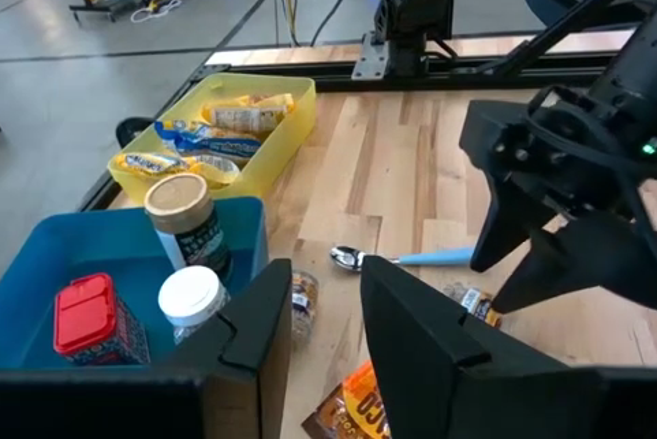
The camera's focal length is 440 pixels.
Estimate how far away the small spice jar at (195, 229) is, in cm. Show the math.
Actual span ≈ 5.3 cm
Opposite edges: (162, 241), (217, 222)
Span in pixels = √((217 - 162)² + (241 - 222)²) = 58 px
Distance from the camera = focal length × actual span / span in pixels = 440 × 5.3 / 58 = 40.2 cm
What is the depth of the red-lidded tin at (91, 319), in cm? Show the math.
Actual span ≈ 6.5 cm
Opposite edges: (55, 320), (135, 318)
Span in pixels = √((135 - 55)² + (320 - 318)²) = 80 px
Distance from the camera = focal length × actual span / span in pixels = 440 × 6.5 / 80 = 35.8 cm
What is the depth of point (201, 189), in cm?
40.0
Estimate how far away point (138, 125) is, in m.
0.681
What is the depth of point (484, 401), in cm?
5.2
